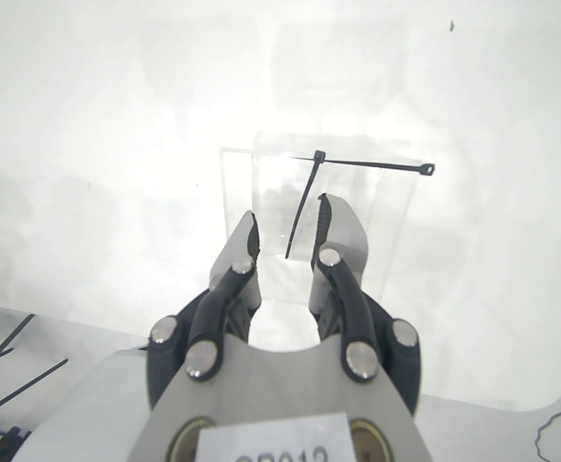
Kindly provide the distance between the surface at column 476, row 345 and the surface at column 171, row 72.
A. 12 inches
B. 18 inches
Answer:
A. 12 inches
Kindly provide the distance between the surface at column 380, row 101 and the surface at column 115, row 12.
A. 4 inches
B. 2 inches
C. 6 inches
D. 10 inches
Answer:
C. 6 inches
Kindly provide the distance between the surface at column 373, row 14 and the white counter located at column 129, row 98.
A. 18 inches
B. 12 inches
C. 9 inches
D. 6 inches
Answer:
D. 6 inches
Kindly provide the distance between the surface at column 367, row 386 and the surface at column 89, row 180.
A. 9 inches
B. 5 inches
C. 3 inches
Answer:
A. 9 inches
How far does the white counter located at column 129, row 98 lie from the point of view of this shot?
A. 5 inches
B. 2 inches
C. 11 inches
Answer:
A. 5 inches
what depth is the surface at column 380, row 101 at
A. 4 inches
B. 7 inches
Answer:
A. 4 inches
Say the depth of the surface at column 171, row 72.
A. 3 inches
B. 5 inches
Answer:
B. 5 inches
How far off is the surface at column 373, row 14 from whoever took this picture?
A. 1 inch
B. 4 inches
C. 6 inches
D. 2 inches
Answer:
B. 4 inches
